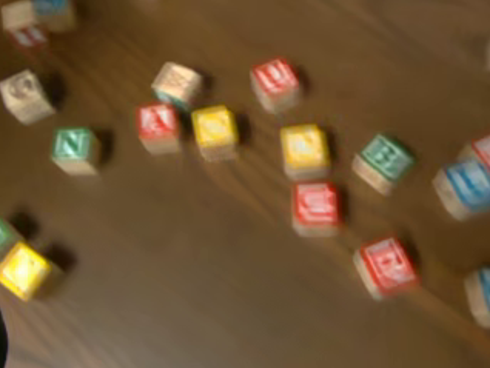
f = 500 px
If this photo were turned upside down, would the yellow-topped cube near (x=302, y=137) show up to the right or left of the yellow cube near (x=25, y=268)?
left
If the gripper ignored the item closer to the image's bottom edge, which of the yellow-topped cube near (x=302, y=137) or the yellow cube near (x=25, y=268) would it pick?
the yellow-topped cube
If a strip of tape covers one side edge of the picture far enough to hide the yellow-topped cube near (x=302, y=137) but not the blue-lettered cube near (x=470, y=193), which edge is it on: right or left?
left
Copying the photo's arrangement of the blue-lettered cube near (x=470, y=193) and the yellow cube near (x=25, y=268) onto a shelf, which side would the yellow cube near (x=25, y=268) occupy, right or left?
left
